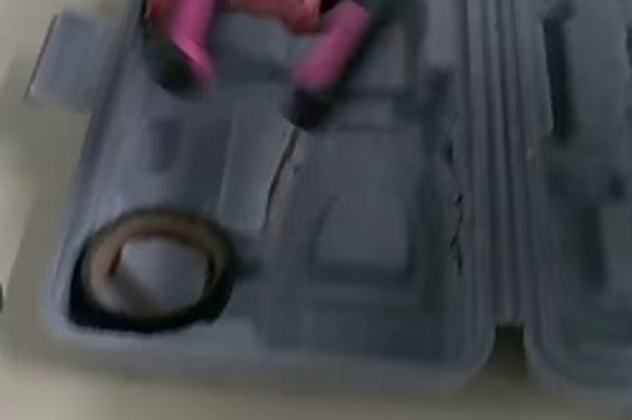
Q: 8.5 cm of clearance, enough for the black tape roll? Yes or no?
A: Yes.
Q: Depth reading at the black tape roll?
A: 26.9 cm.
